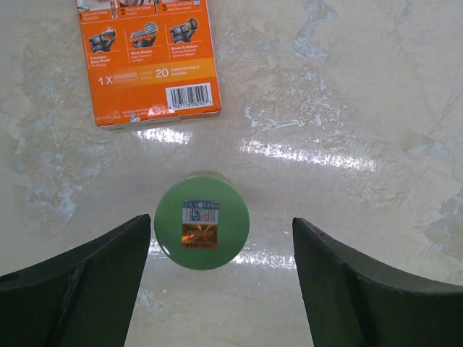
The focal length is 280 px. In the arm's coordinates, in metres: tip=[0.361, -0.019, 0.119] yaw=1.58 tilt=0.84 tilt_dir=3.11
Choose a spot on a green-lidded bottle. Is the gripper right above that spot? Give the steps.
Green-lidded bottle: pixel (201, 225)
Spot straight below the gripper: (220, 222)
Gap right in the picture ~ -0.010 m
Gap up in the picture ~ -0.001 m
Picture right, in the arm's axes = (cos(yaw), sin(yaw)) = (cos(1.58), sin(1.58)) = (-0.009, 1.000)
Picture up, in the arm's axes = (-sin(yaw), cos(yaw)) = (-1.000, -0.009)
Move = gap right * picture right + gap up * picture up = -0.010 * (-0.009, 1.000) + (-0.001) * (-1.000, -0.009) = (0.001, -0.010) m
Goal = tip + move = (0.361, -0.019) + (0.001, -0.010) = (0.362, -0.029) m
Length of the move = sqrt(0.001**2 + (-0.010)**2) = 0.010 m
Lined up (within 0.02 m)? 0.010 < 0.02, so yes
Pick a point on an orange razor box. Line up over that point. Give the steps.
Orange razor box: pixel (148, 58)
Spot straight below the gripper: (220, 222)
Gap right in the picture ~ -0.056 m
Gap up in the picture ~ 0.116 m
Picture right, in the arm's axes = (cos(yaw), sin(yaw)) = (cos(1.58), sin(1.58)) = (-0.009, 1.000)
Picture up, in the arm's axes = (-sin(yaw), cos(yaw)) = (-1.000, -0.009)
Move = gap right * picture right + gap up * picture up = -0.056 * (-0.009, 1.000) + 0.116 * (-1.000, -0.009) = (-0.115, -0.057) m
Goal = tip + move = (0.361, -0.019) + (-0.115, -0.057) = (0.246, -0.076) m
Length of the move = sqrt((-0.115)**2 + (-0.057)**2) = 0.128 m
Lined up to begin with (within 0.02 m)? 0.128 >= 0.02, so no
